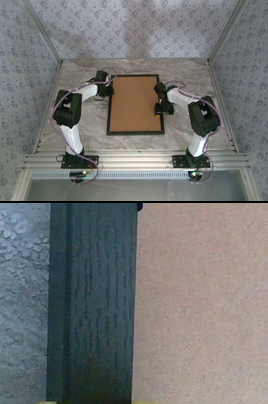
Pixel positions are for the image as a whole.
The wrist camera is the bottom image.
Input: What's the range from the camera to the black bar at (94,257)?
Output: Looks like 8.8 centimeters.
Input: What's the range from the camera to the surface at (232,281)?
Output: Looks like 13.2 centimeters.
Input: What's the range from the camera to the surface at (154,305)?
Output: Looks like 12.0 centimeters.
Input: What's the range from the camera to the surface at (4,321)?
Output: Looks like 10.0 centimeters.
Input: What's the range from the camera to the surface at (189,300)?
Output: Looks like 12.5 centimeters.
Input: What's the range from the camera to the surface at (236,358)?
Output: Looks like 13.5 centimeters.
